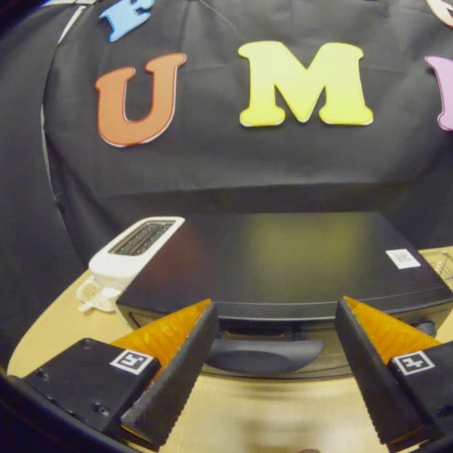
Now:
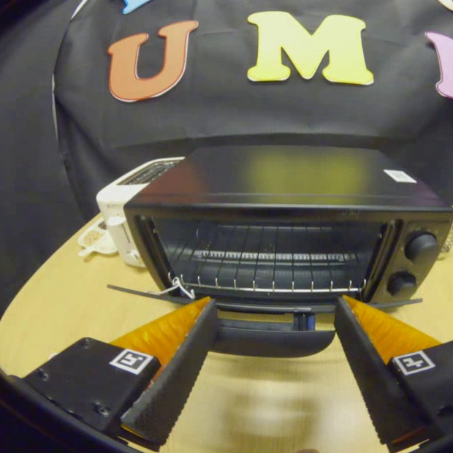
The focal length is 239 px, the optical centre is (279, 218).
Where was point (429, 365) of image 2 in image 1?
on the gripper
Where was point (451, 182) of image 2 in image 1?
[452, 219]
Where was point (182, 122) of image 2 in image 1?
[174, 171]
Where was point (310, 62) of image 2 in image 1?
[306, 102]
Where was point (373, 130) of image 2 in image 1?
[373, 176]
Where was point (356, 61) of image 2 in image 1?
[354, 97]
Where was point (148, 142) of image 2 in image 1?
[141, 193]
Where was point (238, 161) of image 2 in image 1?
[231, 243]
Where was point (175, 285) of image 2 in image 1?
hidden
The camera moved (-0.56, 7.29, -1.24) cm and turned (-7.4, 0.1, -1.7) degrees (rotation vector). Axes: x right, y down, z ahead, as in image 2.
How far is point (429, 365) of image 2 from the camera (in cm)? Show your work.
Match in image 1: it moves with the camera, so can't triangulate
Depth by eye ~ 5.6 cm
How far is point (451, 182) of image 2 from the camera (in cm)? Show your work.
Match in image 1: (452, 219)
Lens distortion: too large to triangulate
Depth by eye ~ 61.1 cm
